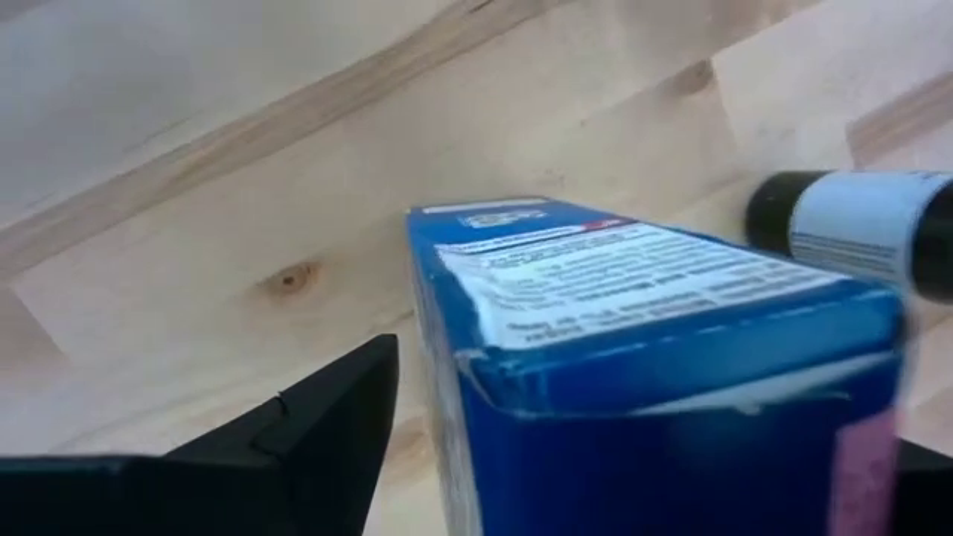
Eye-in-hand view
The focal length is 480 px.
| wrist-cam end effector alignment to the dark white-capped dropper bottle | Right: 9 cm, then up: 2 cm. |
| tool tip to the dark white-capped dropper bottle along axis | 3 cm. |
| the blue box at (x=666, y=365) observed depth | 4 cm. |
